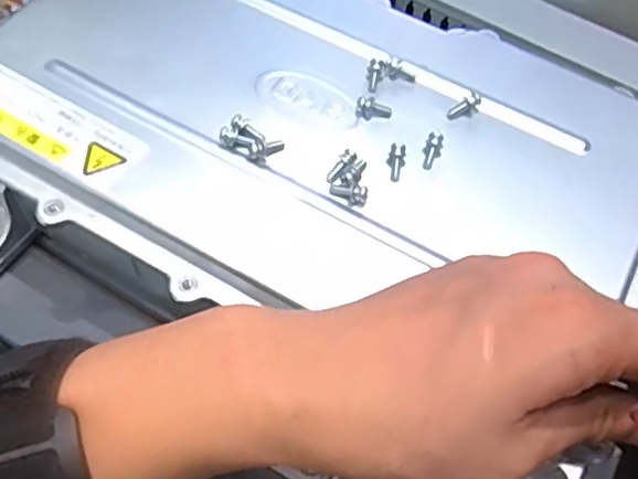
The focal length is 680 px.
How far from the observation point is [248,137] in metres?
0.297

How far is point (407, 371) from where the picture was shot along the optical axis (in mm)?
182

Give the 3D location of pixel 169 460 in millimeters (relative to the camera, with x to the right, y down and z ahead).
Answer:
(-42, 62, 191)

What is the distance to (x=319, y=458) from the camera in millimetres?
189

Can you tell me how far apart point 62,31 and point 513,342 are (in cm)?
26.5

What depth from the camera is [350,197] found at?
288 millimetres

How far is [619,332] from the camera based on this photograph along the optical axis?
17.9 cm

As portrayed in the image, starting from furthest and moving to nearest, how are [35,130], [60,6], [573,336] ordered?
[60,6] → [35,130] → [573,336]

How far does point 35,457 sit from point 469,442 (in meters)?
0.119

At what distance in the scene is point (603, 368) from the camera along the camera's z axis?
0.585ft

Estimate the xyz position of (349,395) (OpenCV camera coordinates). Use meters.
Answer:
(0.008, 0.042, 0.184)

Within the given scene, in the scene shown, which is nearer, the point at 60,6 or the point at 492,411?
the point at 492,411

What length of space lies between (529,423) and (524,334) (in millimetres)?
30

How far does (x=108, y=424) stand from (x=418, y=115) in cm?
19.8

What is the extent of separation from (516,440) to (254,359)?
7.6 centimetres

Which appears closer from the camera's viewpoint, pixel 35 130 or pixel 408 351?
pixel 408 351

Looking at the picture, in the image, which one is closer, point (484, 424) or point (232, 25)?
point (484, 424)

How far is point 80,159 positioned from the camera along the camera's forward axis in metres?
0.293

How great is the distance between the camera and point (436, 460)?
187mm

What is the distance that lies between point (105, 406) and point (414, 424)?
8.6 cm

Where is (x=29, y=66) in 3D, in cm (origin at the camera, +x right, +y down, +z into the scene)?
(-13.5, -8.0, 31.5)

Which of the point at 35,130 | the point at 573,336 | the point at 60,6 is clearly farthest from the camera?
the point at 60,6

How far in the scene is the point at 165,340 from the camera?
0.208 m
